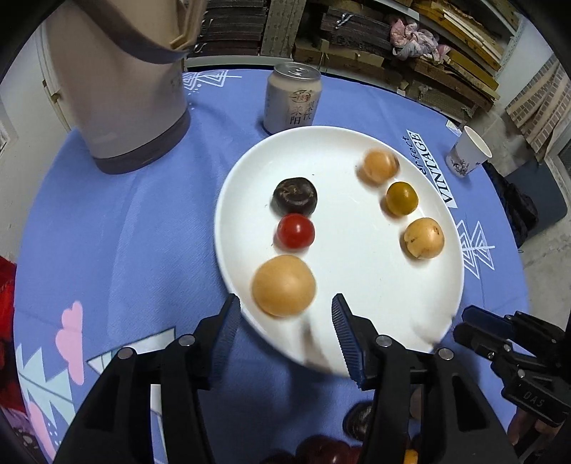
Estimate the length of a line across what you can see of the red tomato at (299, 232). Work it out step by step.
Actual span ≈ 3.1 cm
Endpoints: (276, 232), (314, 232)
Span in pixels = 314 - 276 = 38 px
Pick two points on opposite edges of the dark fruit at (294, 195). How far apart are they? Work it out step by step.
Actual span ≈ 3.9 cm
Endpoints: (273, 194), (317, 198)
Span in pixels = √((317 - 273)² + (198 - 194)²) = 44 px
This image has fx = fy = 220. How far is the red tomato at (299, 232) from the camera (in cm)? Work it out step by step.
Depth = focal length × actual span / span in pixels = 220 × 3.1 / 38 = 17.9 cm
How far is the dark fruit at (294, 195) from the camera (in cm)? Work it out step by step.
Depth = focal length × actual span / span in pixels = 220 × 3.9 / 44 = 19.5 cm
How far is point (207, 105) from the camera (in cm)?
26.8
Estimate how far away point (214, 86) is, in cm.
28.6
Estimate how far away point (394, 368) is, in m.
0.060
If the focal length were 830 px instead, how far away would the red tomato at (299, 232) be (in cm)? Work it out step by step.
Depth = focal length × actual span / span in pixels = 830 × 3.1 / 38 = 67.7 cm
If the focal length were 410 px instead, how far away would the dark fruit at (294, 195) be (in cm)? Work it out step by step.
Depth = focal length × actual span / span in pixels = 410 × 3.9 / 44 = 36.3 cm
